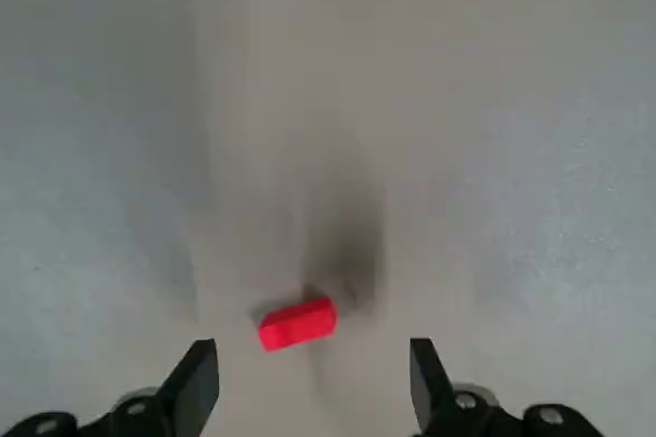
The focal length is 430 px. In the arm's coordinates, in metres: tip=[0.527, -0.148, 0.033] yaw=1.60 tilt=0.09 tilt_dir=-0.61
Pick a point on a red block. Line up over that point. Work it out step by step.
Red block: pixel (306, 321)
Going straight down, the gripper lands at: (322, 323)
Offset right in the image ≈ -0.007 m
Offset up in the image ≈ 0.000 m
Image right, in the arm's axes = (cos(yaw), sin(yaw)) = (cos(1.60), sin(1.60)) = (-0.029, 1.000)
Image up, in the arm's axes = (-sin(yaw), cos(yaw)) = (-1.000, -0.029)
Move = offset right * image right + offset up * image up = -0.007 * (-0.029, 1.000) + 0.000 * (-1.000, -0.029) = (0.000, -0.007) m
Goal = tip + move = (0.527, -0.148) + (0.000, -0.007) = (0.527, -0.155) m
Length of the move = sqrt(0.000^2 + (-0.007)^2) = 0.007 m
Lined up to begin with (within 0.02 m)? 0.007 < 0.02, so yes
